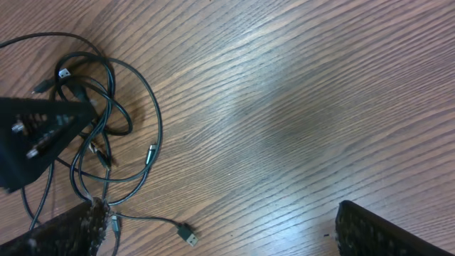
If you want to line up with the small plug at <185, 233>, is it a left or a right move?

left

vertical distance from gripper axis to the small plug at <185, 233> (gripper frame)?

down 19 centimetres

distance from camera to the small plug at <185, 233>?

31 centimetres

